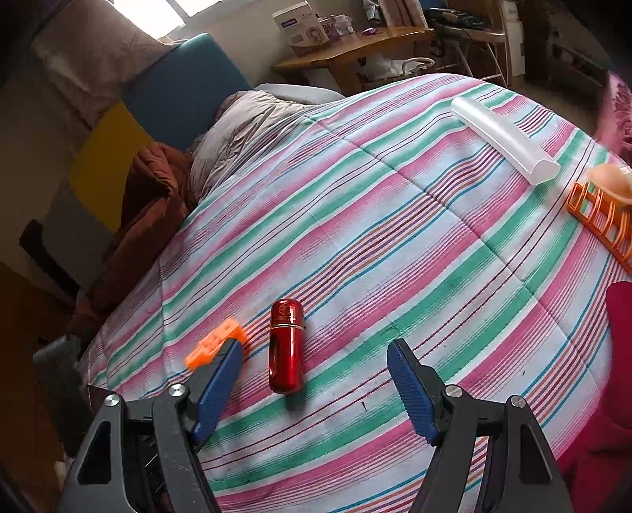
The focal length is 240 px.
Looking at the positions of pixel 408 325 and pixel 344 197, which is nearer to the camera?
pixel 408 325

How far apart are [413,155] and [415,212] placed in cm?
8.3

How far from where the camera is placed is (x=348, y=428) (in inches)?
5.48

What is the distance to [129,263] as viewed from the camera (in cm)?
31.9

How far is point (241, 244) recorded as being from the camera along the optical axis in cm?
26.7

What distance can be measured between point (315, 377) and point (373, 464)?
3.07 inches

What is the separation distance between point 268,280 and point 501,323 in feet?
0.655

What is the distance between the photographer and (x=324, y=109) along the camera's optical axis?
337 mm

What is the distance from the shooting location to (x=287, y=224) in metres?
0.251

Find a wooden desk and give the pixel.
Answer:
[355,47]

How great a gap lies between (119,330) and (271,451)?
35.9 centimetres

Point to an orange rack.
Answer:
[600,220]

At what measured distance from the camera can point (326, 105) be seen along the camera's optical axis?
1.116 feet

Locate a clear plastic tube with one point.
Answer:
[505,142]

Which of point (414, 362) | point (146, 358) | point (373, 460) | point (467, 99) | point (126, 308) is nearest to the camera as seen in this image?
point (414, 362)

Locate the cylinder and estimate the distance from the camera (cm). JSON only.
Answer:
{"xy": [286, 347], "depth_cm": 16.4}

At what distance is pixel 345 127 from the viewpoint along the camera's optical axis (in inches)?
11.58

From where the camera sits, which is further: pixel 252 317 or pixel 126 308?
pixel 126 308

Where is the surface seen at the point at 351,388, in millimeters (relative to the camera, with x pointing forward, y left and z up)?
(152, -25, -77)

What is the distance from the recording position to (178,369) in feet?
0.739

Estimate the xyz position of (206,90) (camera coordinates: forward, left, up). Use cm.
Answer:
(57.3, 36.0, 61.9)
